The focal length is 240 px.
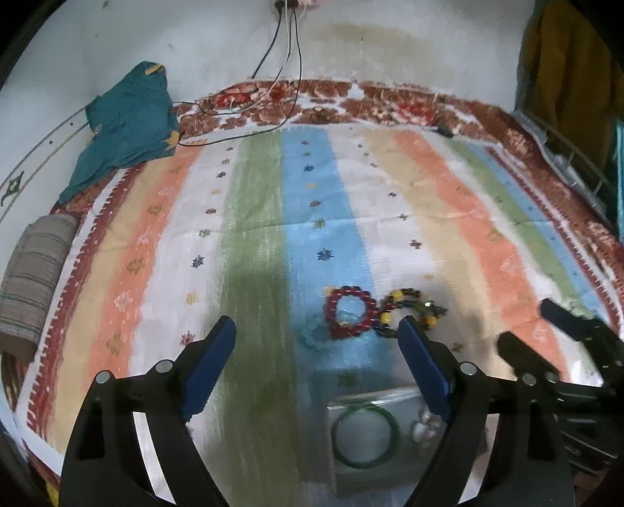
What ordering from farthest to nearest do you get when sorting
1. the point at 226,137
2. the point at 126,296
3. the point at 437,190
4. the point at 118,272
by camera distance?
1. the point at 226,137
2. the point at 437,190
3. the point at 118,272
4. the point at 126,296

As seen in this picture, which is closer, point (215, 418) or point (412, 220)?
point (215, 418)

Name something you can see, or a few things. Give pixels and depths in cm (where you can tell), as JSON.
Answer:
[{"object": "teal garment", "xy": [125, 125]}, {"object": "open metal tin", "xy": [334, 460], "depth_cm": 17.5}, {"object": "multicolour bead bracelet", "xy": [413, 311]}, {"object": "pale blue bracelet", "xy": [312, 336]}, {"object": "grey rolled cloth", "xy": [31, 269]}, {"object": "green bangle", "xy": [365, 435]}]

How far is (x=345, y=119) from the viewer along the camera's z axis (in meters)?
0.67

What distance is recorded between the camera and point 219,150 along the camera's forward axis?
542mm

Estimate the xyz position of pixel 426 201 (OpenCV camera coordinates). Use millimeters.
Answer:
(215, -109, 425)

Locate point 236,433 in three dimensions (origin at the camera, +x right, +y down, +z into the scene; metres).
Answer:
(-0.082, 0.182, 0.189)

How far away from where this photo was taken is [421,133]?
643mm

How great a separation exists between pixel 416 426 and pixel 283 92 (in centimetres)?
101.0

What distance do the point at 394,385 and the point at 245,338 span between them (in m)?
0.18

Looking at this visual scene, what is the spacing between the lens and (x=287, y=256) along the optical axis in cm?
34.3

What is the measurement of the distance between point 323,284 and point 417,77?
40.46 inches

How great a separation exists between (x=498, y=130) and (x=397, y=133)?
596 millimetres

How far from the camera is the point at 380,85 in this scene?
768 millimetres

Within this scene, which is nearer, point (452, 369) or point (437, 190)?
point (452, 369)

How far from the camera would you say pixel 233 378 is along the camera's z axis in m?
0.23

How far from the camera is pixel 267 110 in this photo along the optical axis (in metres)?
0.69

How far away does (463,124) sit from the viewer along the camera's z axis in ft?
2.33
